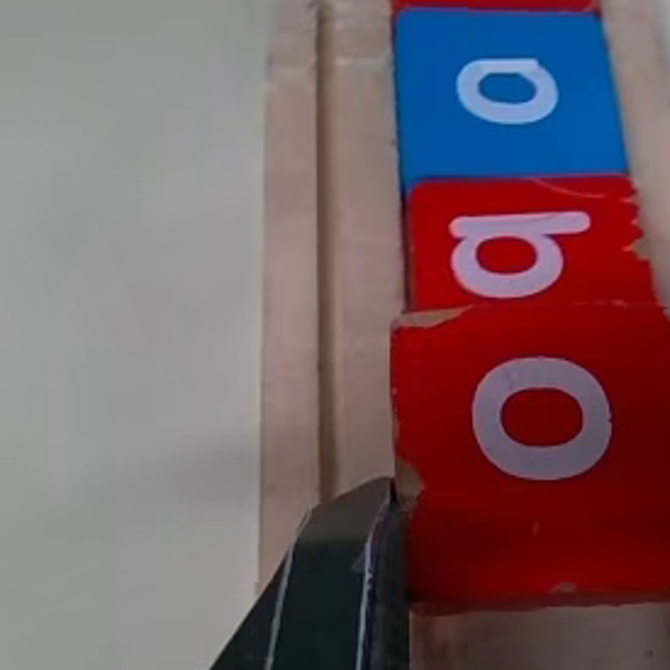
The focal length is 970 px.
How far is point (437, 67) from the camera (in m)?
0.139
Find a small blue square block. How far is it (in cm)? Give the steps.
Location: (534, 74)
Edges: (398, 102), (612, 81)
Apparent span = √((612 - 398)² + (102 - 81)²) = 215 px
True span ≈ 3.2 cm
Distance = focal length · true span / apparent span = 970 · 3.2 / 215 = 14.4 cm
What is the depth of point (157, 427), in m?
0.121
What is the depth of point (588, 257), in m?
0.126
